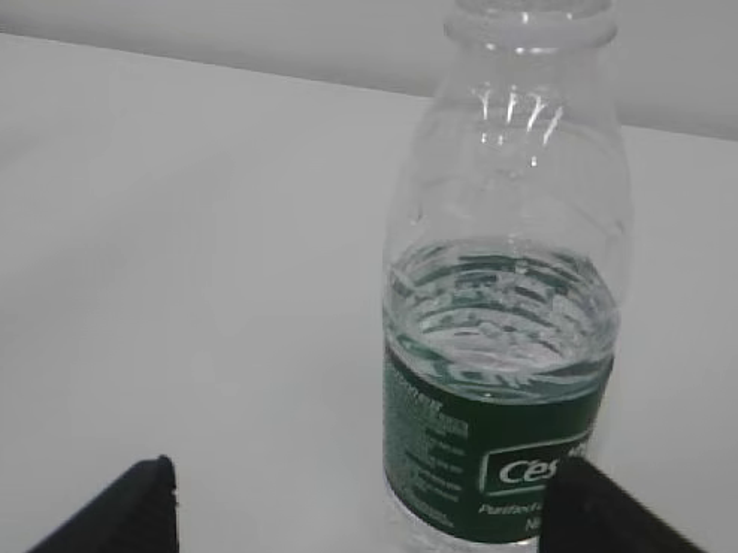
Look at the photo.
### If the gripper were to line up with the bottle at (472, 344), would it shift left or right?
right

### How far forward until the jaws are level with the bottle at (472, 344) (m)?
0.055 metres

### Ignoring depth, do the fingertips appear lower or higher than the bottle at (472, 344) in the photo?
lower

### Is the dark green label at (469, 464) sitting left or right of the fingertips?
right

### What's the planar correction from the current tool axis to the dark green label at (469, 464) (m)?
right 0.030 metres, down 0.035 metres

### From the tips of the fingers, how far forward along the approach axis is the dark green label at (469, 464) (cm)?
5.6 centimetres

